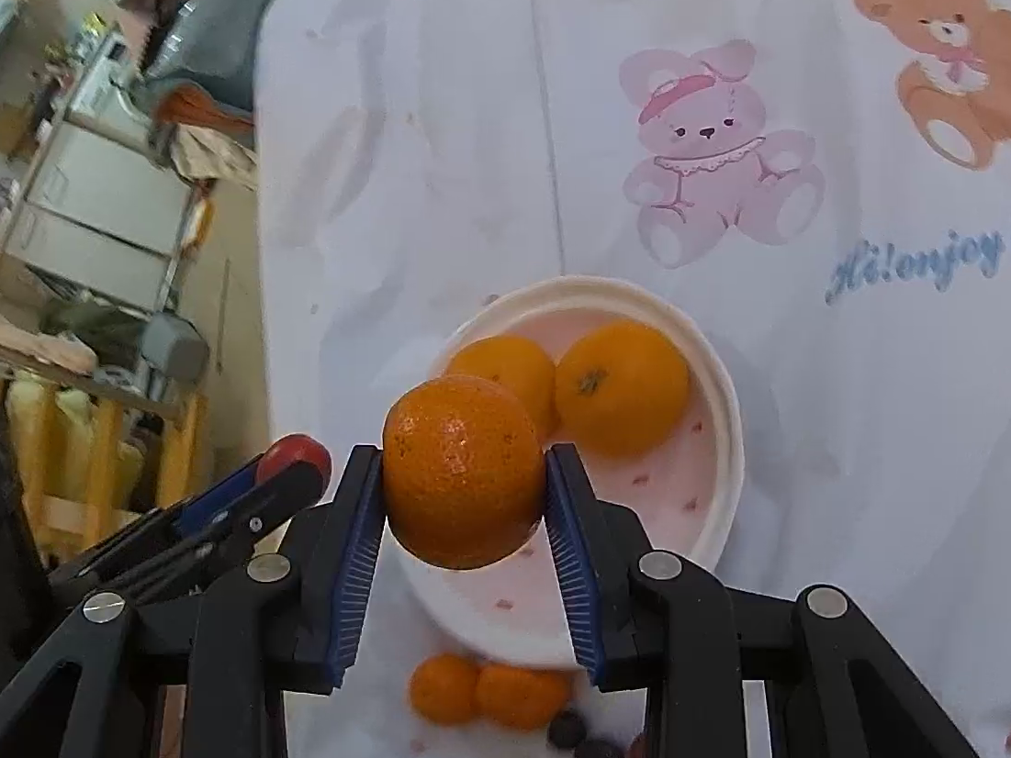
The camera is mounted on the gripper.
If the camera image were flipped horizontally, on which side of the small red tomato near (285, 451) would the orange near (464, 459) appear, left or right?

Left

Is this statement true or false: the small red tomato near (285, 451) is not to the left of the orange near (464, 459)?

False

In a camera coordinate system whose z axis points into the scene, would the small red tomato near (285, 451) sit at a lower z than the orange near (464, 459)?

No

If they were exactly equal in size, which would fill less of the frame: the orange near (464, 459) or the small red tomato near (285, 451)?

The small red tomato

